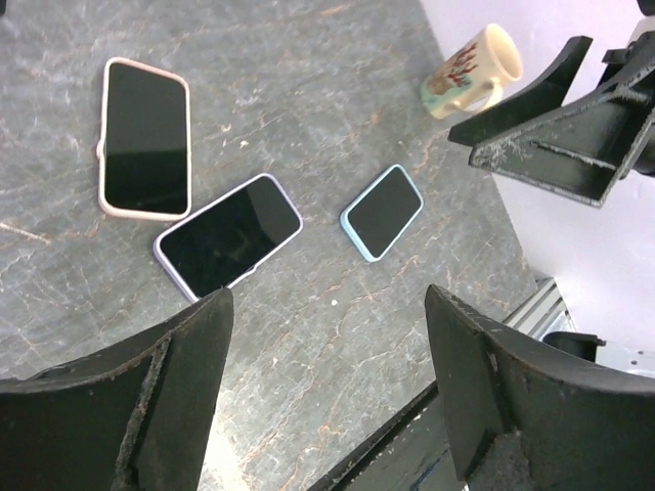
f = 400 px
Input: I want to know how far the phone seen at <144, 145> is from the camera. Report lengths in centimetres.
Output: About 36.1 centimetres
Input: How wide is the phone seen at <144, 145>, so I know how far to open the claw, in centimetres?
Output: About 7.8 centimetres
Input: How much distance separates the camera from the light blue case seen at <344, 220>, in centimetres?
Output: About 48.6 centimetres
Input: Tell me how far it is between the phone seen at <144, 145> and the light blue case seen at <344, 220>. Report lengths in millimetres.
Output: About 230 millimetres
